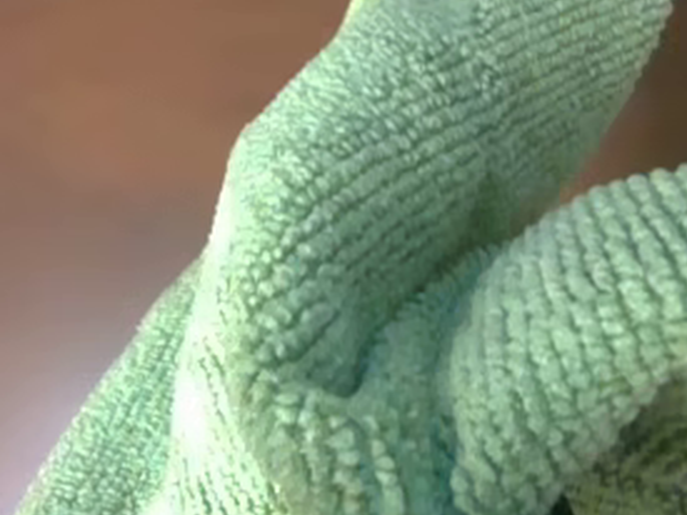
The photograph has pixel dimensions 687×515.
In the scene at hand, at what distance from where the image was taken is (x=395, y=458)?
2.74 inches

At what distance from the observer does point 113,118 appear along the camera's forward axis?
372 mm

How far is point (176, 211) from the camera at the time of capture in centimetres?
36.3

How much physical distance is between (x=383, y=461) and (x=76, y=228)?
0.328 metres

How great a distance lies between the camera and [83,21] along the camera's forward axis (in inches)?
14.87

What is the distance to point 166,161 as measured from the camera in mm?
365

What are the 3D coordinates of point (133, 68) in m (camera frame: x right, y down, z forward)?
(-0.094, -0.086, 0.371)

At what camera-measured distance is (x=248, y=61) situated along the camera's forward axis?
35.9 centimetres

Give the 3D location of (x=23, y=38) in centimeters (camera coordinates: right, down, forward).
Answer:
(-14.7, -10.2, 38.4)

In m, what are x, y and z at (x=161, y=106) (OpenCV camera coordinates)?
(-0.080, -0.068, 0.367)

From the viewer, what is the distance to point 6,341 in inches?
14.86

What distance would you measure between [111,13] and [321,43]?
0.101 meters

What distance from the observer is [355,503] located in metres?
0.067

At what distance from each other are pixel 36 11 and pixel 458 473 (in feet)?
1.226

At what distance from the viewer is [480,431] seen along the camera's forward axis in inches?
2.72
